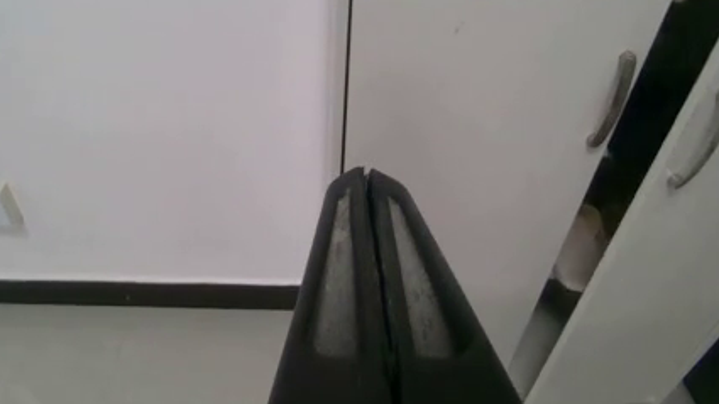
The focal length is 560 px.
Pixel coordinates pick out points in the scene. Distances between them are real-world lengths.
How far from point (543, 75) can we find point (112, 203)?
729mm

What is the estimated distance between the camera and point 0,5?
68.9 cm

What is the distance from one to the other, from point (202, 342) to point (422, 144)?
70.9 centimetres

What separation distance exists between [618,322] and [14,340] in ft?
3.37

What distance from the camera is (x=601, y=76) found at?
489mm

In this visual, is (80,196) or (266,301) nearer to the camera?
(80,196)

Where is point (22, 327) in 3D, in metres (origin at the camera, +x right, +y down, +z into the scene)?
(-0.656, 0.244, 1.029)

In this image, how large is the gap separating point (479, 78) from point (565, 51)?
7.1 cm

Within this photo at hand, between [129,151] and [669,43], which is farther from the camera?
[129,151]

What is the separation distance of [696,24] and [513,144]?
17.1 cm

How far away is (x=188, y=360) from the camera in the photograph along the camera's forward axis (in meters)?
1.01

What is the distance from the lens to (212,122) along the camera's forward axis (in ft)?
2.70

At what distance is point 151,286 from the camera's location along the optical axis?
104.9cm

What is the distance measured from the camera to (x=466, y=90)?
0.49 meters

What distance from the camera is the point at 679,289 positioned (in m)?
0.65

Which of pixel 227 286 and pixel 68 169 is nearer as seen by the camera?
pixel 68 169

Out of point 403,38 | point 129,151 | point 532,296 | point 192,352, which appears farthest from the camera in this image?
point 192,352

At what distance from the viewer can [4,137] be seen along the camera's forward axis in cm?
82.0

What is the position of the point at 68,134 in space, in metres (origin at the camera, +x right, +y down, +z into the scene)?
(-0.447, -0.104, 0.822)

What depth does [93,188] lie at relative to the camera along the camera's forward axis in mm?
894

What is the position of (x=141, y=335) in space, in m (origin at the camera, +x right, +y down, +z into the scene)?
(-0.422, 0.257, 1.037)

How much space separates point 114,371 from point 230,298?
0.25m

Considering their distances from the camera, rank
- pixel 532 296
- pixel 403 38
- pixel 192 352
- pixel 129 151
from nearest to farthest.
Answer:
pixel 403 38, pixel 532 296, pixel 129 151, pixel 192 352
